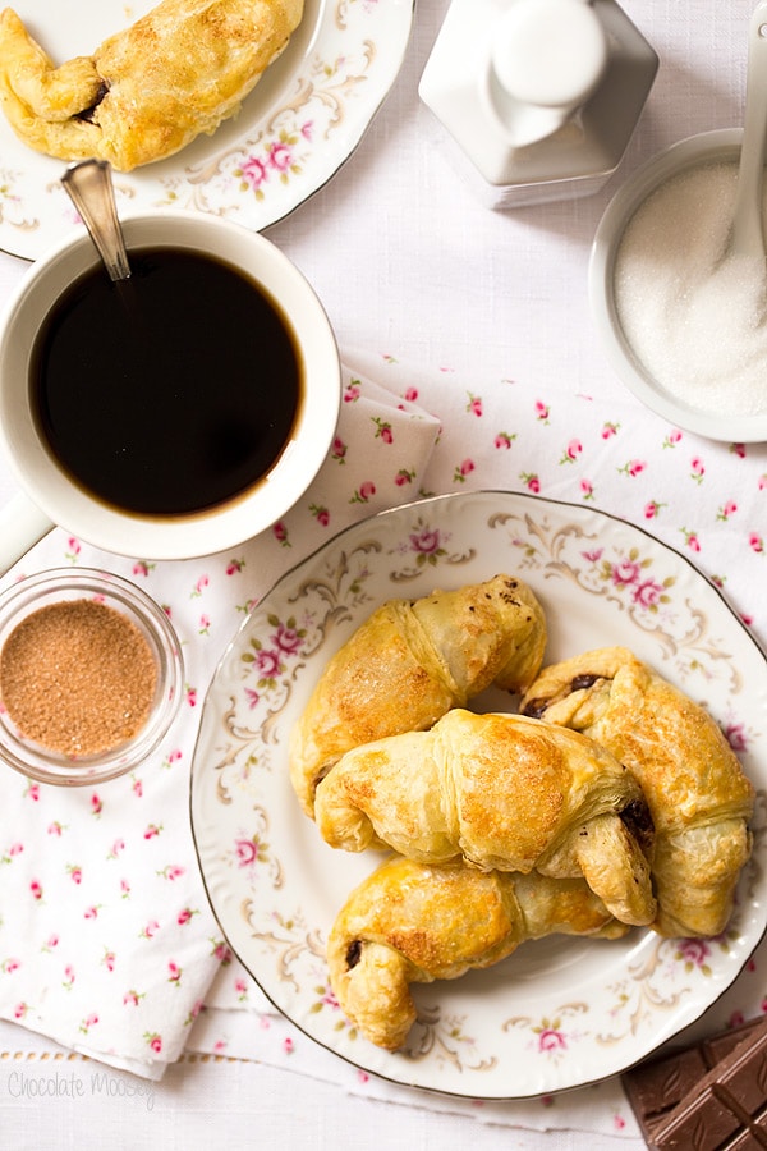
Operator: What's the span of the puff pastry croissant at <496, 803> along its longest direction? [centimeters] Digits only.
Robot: 9.9
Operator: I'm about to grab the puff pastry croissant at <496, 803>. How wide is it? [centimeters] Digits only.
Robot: 4.7
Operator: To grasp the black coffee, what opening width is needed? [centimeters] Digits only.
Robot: 8.0
